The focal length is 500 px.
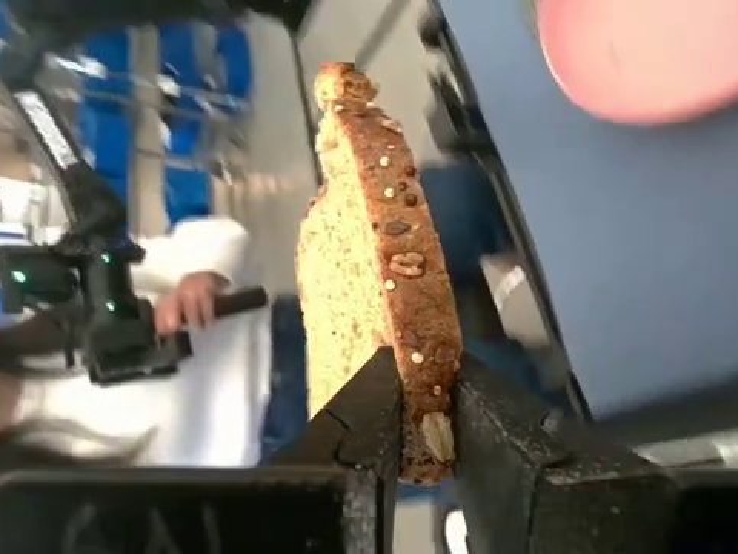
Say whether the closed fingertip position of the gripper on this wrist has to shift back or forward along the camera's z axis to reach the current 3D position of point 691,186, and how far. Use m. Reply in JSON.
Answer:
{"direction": "forward", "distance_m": 0.189}

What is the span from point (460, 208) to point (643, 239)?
38.3 cm

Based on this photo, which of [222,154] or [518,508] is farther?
[222,154]

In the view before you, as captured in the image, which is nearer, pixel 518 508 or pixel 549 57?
pixel 518 508

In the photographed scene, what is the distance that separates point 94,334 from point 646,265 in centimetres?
51.2

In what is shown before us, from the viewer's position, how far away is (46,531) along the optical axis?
0.036m

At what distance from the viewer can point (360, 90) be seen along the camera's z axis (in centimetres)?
12.6

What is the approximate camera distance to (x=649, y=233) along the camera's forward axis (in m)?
0.319

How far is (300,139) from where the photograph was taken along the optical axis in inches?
113.90

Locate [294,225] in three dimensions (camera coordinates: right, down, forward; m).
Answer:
(-0.438, -0.303, 2.919)

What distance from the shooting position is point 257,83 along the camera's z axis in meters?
3.595

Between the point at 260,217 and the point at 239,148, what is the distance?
0.795 m

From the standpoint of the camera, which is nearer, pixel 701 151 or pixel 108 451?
pixel 701 151

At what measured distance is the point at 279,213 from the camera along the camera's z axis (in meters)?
3.107

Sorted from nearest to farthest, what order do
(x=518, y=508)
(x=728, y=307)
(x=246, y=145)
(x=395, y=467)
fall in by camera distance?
(x=518, y=508), (x=395, y=467), (x=728, y=307), (x=246, y=145)

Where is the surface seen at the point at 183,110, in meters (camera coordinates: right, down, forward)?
(-1.362, -1.227, 3.630)

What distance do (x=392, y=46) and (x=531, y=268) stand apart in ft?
6.678

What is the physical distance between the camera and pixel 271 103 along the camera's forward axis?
333.4 cm

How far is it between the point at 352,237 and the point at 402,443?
0.047 meters

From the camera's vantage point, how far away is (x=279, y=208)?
311.0cm

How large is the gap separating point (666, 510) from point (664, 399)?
0.322 metres

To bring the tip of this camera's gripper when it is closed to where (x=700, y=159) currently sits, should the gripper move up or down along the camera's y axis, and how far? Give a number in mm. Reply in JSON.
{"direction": "up", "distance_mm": 90}

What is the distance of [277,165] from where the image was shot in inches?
124.79

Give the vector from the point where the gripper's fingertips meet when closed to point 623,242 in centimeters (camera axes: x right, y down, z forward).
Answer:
(16.2, -4.3, 22.5)

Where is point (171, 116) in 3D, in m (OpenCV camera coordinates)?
(-1.449, -1.179, 3.620)

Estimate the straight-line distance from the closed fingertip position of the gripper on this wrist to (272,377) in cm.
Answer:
69.1

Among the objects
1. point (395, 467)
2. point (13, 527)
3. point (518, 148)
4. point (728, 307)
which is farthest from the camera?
point (518, 148)
